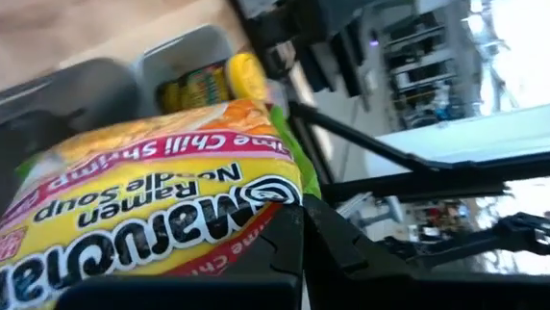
How far into the scene is the packet at [142, 203], counting from the camera?
=> 3.9 inches or so.
Give the depth of the point at [147, 45] relative to the camera.
=> It's 13.0 inches away.
which one closer to camera, the point at [536, 45] or the point at [118, 113]?
=> The point at [118, 113], it seems.
From the camera, how far is the point at [229, 128]?
=> Estimated at 5.1 inches.
Looking at this photo, what's the depth of the point at [204, 167]?
=> 4.4 inches, roughly.
When you look at this picture and think about how far things are from the camera, which would you say is nearer, the point at [417, 48] or the point at [9, 285]?
=> The point at [9, 285] is closest.
